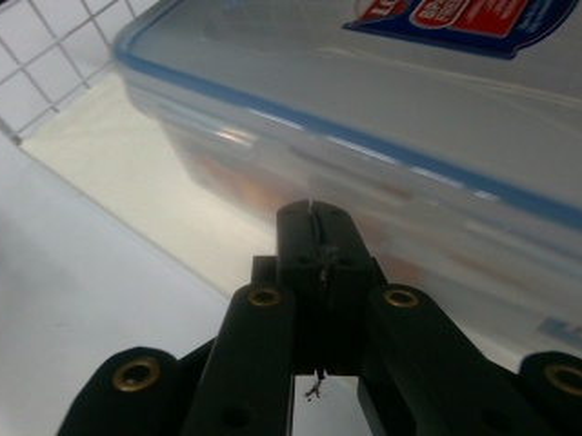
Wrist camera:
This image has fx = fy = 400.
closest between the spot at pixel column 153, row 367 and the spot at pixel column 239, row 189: The spot at pixel column 153, row 367.
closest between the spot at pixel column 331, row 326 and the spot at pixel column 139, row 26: The spot at pixel column 331, row 326.
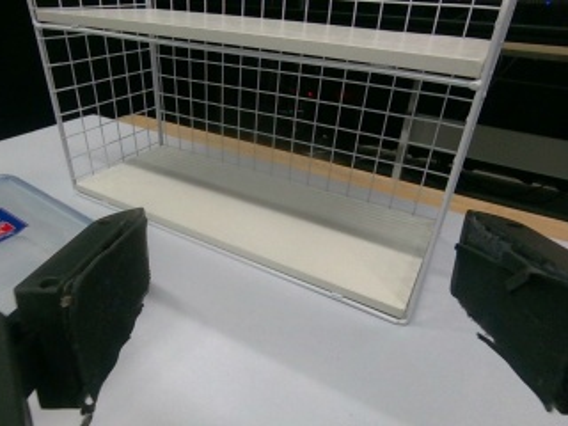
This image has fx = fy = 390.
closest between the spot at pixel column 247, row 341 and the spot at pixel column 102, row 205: The spot at pixel column 247, row 341.
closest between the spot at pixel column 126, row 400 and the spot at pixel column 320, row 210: The spot at pixel column 126, row 400.
